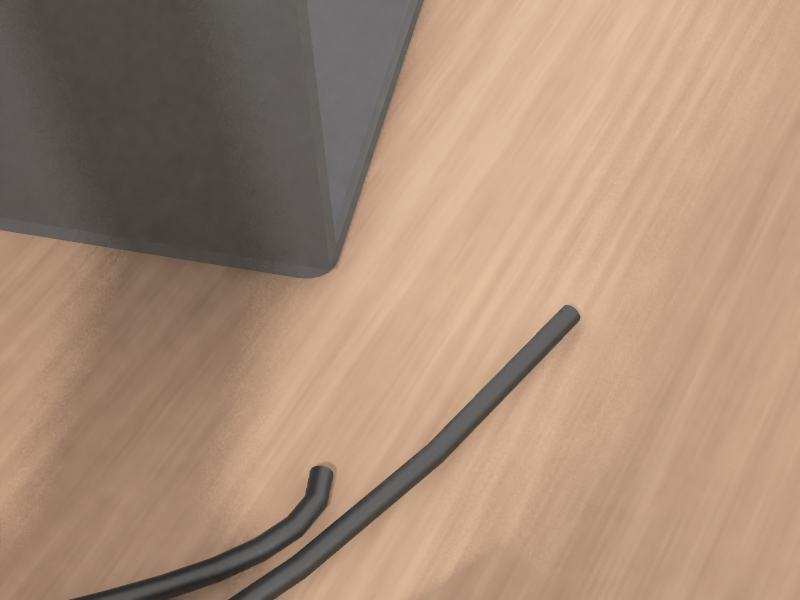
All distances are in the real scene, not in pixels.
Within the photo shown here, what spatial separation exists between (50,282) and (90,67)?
3.60 inches

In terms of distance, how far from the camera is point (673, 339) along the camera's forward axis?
1.685ft

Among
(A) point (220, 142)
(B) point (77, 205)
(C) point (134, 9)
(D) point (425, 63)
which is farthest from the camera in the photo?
(D) point (425, 63)

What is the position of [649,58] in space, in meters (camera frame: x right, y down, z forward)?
(0.084, -0.081, 0.604)

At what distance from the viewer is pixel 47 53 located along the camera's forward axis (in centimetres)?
45.3

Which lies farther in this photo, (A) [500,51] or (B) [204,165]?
(A) [500,51]

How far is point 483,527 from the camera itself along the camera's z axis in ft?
1.528

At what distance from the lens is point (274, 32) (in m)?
0.427

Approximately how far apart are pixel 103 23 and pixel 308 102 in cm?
5.4

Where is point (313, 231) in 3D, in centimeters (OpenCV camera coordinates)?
(-2.4, -1.9, 50.2)

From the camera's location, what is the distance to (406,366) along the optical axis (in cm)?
50.4

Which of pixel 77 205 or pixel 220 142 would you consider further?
pixel 77 205

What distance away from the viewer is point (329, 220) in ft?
1.657

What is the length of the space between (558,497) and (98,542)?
0.121m

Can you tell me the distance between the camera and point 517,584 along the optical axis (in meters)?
0.453

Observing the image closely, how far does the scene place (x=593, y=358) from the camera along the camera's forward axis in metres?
0.508

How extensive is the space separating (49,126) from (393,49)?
0.142m

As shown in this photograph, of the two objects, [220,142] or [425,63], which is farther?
[425,63]

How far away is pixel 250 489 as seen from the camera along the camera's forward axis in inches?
18.62

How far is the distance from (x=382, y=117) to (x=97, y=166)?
0.110m

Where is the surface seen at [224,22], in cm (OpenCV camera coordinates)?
(-4.2, -6.6, 42.7)

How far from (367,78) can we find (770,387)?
0.166 metres

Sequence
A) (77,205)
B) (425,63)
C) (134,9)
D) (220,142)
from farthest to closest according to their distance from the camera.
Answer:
(425,63) > (77,205) > (220,142) > (134,9)
